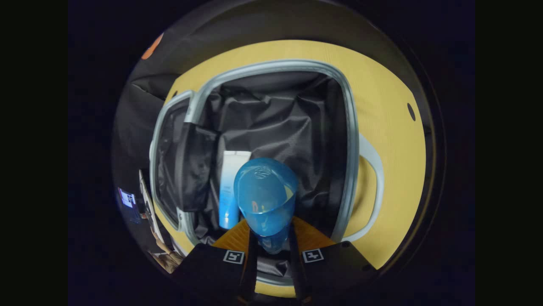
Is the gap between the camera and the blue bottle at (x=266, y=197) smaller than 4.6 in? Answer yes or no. Yes.
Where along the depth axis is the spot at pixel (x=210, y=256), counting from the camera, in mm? 62 mm.
